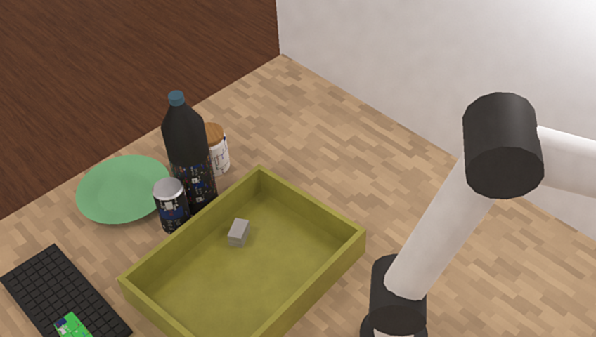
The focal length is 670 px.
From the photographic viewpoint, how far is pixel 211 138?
4.928 ft

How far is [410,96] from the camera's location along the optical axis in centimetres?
158.9

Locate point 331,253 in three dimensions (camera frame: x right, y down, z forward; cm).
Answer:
(7.0, 17.9, 139.7)

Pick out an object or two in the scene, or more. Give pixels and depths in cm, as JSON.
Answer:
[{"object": "bottle", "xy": [189, 152], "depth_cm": 135.2}, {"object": "plate", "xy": [119, 189], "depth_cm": 155.3}, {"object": "can", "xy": [171, 203], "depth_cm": 137.8}, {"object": "keyboard", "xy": [60, 294], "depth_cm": 133.8}]

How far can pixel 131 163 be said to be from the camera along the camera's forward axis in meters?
1.60

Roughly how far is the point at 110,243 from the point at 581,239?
3.288 feet

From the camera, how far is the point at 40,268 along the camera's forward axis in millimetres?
1386

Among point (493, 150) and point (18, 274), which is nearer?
point (493, 150)

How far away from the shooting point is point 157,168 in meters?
1.58

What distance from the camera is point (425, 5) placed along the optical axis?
4.589 ft

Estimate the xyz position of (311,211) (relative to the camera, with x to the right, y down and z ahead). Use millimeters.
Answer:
(29, 93, 1430)

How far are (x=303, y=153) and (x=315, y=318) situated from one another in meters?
0.46

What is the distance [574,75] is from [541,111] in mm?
119

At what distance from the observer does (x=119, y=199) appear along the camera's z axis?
152.9cm

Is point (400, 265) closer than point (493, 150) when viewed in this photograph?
No

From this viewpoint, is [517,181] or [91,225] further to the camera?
[91,225]

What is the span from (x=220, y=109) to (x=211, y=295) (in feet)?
1.90

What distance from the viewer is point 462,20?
1346 millimetres
